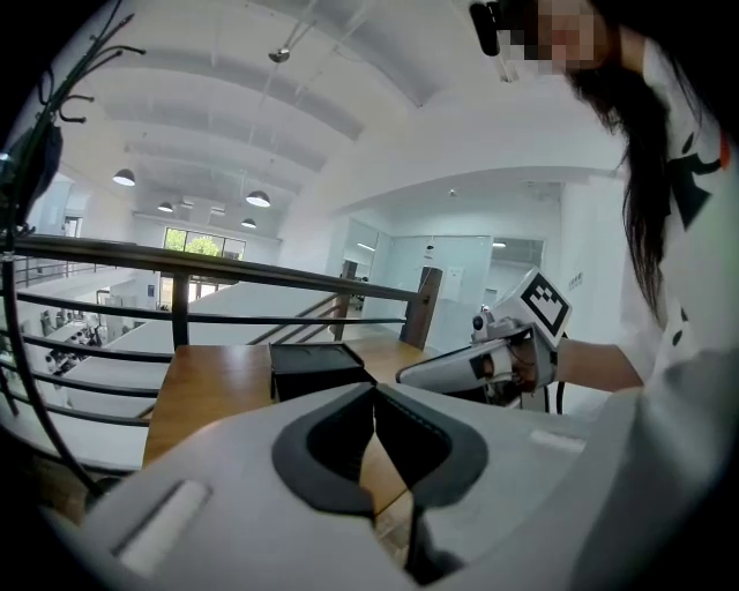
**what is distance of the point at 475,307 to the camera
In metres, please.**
2.88 m

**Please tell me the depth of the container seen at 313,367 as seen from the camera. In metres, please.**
0.40 m

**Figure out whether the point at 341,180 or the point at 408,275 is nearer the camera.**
the point at 341,180

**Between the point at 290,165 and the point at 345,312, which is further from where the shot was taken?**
the point at 290,165

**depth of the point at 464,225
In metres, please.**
2.99 m

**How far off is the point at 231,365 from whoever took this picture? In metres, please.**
0.40 m

